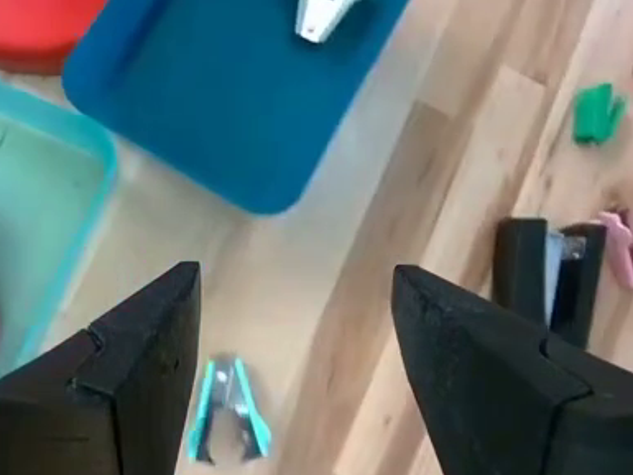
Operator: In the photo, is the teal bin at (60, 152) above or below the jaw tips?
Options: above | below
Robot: above
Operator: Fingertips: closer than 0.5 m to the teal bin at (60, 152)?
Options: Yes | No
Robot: Yes
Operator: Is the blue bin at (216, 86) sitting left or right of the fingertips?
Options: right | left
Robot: left
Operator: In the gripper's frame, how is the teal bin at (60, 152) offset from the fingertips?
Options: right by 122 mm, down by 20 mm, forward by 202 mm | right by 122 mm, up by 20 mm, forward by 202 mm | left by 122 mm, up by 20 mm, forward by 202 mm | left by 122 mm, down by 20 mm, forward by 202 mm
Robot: left by 122 mm, down by 20 mm, forward by 202 mm
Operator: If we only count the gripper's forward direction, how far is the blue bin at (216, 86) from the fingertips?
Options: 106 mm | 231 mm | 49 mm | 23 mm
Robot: 231 mm
